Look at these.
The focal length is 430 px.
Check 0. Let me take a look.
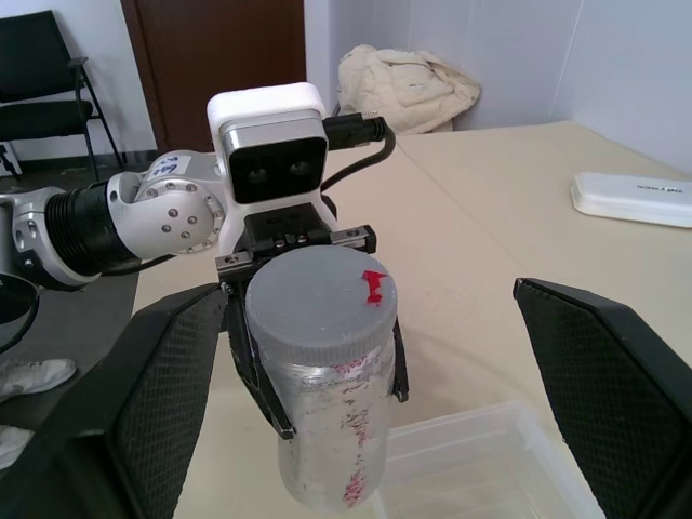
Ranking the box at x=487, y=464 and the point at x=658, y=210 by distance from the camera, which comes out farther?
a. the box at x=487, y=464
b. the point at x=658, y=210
b.

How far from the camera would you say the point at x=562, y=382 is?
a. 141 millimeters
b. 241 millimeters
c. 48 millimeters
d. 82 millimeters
d.

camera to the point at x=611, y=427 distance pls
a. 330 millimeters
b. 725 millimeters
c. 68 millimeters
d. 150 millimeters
c.

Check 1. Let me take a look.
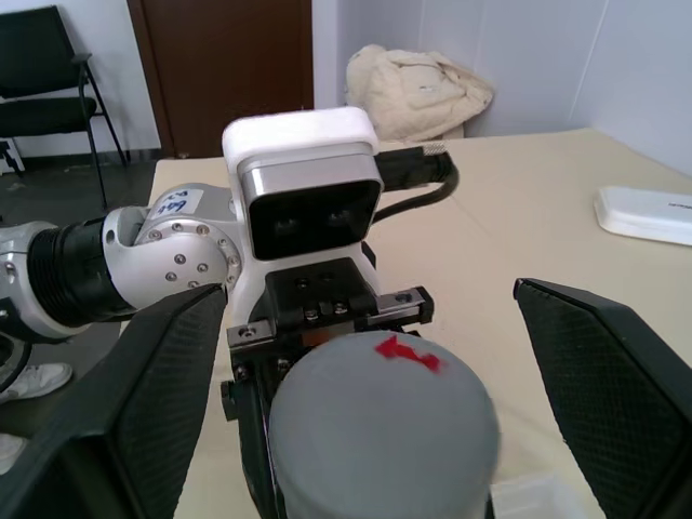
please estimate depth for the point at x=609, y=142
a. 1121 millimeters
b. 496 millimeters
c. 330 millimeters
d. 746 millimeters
d.

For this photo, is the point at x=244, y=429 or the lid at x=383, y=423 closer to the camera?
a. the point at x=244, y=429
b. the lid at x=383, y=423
b.

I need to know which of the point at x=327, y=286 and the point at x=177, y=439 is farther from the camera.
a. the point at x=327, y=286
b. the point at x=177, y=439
a.

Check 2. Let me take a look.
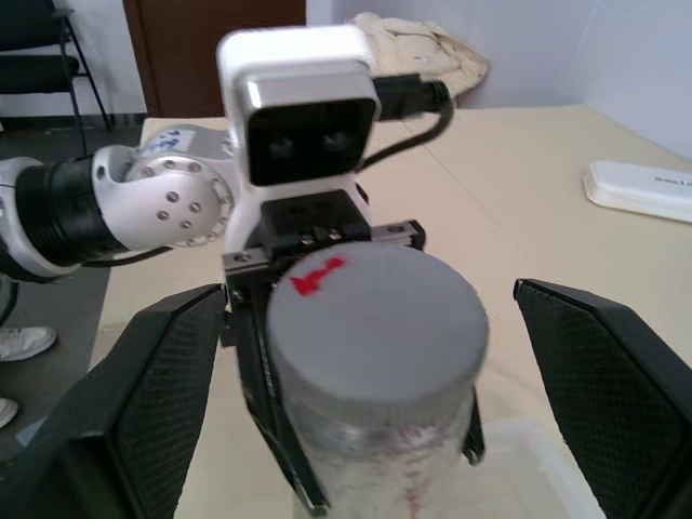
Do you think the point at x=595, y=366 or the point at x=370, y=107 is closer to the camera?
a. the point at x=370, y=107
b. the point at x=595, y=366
b.

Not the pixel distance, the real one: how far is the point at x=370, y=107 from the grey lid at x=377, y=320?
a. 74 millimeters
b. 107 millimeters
a.

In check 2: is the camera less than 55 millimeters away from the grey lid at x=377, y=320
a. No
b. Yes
a.

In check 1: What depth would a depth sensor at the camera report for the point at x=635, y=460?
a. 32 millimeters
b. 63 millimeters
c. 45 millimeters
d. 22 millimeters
b.

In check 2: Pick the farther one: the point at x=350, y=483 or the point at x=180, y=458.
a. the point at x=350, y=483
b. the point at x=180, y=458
a.

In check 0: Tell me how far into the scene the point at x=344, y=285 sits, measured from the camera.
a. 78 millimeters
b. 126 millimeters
b.

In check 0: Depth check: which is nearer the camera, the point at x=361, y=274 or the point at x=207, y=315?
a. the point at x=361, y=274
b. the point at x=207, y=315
b.

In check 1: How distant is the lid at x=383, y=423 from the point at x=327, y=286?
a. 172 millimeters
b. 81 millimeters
b.

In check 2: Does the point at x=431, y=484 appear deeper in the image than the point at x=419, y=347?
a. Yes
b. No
a.

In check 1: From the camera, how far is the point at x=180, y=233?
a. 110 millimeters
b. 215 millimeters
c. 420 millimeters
b.

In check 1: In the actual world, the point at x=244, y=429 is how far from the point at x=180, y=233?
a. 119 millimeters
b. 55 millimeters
a.

